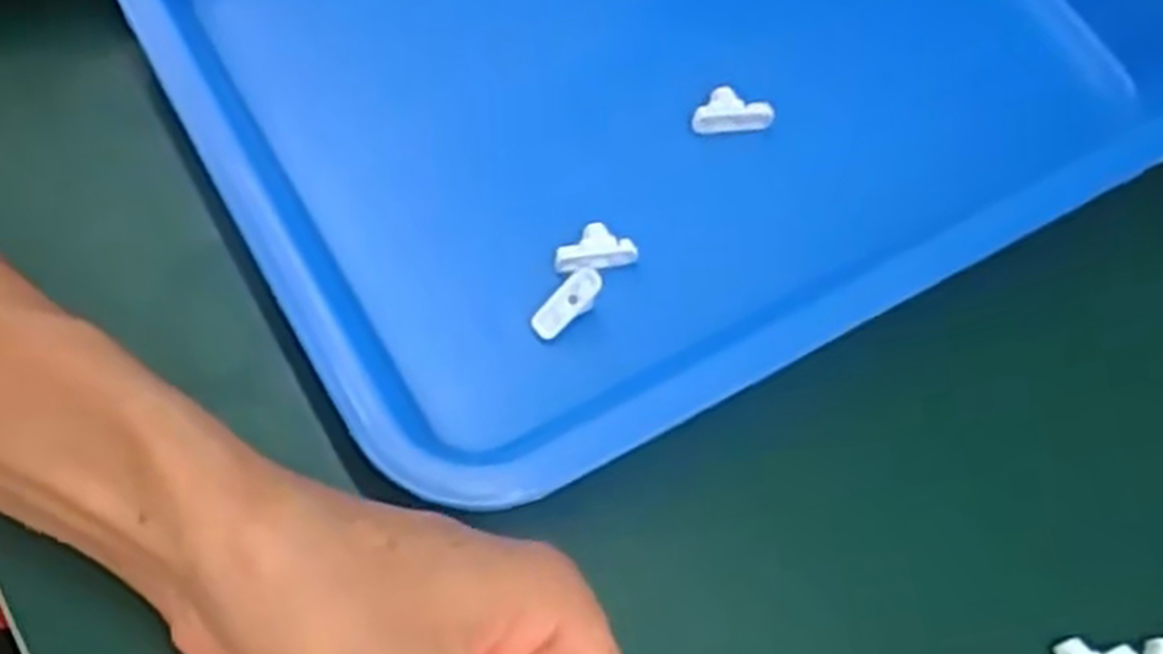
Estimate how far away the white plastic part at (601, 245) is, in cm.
31.4
